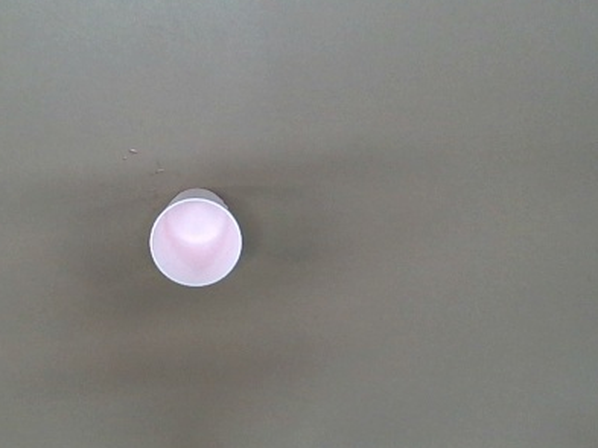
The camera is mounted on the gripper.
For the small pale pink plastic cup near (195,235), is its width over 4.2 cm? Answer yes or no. yes
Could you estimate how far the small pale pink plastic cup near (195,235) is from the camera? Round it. It's roughly 54 cm from the lens.
